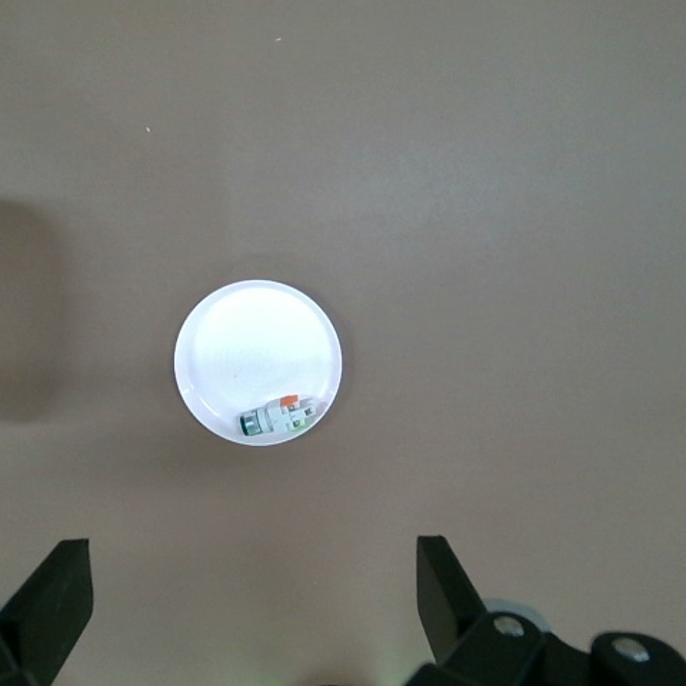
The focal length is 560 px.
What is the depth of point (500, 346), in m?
0.62
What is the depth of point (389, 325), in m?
0.62
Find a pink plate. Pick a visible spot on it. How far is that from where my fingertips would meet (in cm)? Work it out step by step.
Where the fingertips would meet: at (254, 546), depth ≈ 16.4 cm
Pink plate: at (246, 335), depth ≈ 61.7 cm
Ahead = object depth - fingertip depth = 61.7 - 16.4 = 45.3 cm
Right of the fingertips ≈ -3.8 cm
Down from the fingertips ≈ -7.1 cm
Distance = √(ahead² + right² + down²) = √(45.3² + (-3.8)² + (-7.1)²) = 46.0 cm
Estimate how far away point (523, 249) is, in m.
0.60
